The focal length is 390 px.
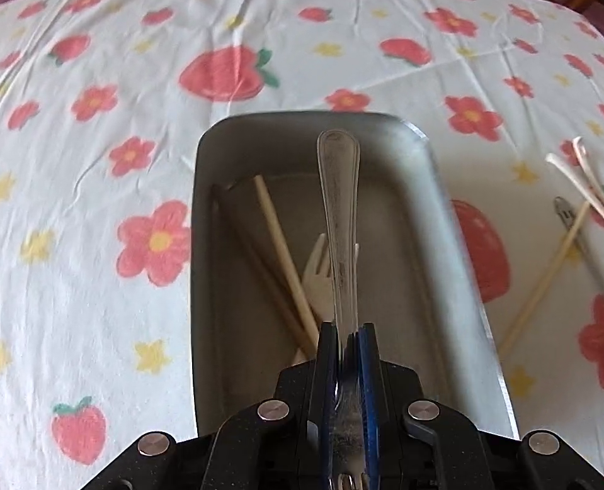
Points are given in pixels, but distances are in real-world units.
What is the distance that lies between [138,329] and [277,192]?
0.379ft

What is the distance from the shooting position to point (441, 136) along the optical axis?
0.909 ft

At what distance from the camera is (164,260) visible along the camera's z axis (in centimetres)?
21.4

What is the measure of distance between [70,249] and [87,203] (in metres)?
0.034

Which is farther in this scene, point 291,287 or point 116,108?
point 116,108

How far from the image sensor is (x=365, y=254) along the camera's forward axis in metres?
0.223

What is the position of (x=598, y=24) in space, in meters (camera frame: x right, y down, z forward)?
(0.808, -0.629, 0.713)

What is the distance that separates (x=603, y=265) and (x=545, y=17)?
47.0 cm

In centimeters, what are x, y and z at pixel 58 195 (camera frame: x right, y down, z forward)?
(-17.0, -3.3, 23.0)

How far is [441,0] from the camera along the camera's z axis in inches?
16.16

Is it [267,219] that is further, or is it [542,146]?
[542,146]

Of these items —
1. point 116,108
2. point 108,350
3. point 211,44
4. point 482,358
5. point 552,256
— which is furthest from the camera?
point 211,44

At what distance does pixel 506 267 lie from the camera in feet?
0.739

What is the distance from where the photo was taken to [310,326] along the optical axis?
189 millimetres

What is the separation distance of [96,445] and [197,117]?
225 mm

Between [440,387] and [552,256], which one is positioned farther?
[552,256]

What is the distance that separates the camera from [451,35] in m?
0.362

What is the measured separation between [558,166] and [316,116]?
0.203 m

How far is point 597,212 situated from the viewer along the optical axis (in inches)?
10.08

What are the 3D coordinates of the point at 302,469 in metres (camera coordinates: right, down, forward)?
(-0.001, 0.046, 0.070)

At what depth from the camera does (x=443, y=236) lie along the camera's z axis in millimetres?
185

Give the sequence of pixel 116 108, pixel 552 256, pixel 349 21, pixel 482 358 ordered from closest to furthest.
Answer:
pixel 482 358, pixel 552 256, pixel 116 108, pixel 349 21
